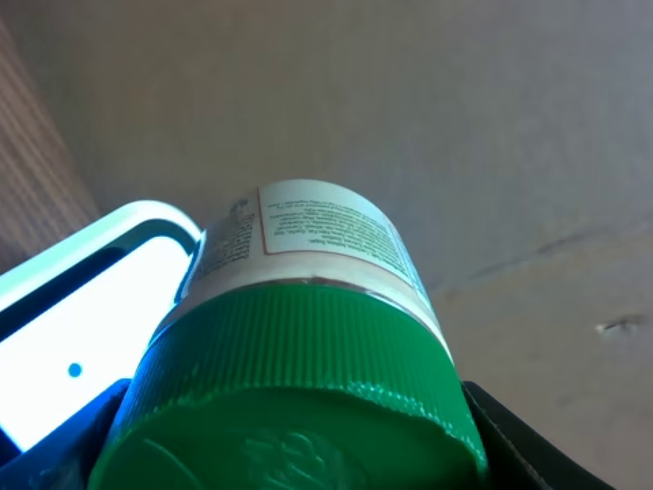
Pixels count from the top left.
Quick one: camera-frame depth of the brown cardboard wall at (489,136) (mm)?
The brown cardboard wall at (489,136) sits about 202 millimetres away.
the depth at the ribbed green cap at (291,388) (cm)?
Estimated at 5.9 centimetres.
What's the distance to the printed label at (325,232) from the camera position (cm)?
Around 9.2 centimetres.
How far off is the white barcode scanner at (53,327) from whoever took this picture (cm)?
Estimated at 11.4 centimetres.
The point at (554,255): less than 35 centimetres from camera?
Yes
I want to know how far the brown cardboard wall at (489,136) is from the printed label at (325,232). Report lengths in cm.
It's about 14.1 centimetres.
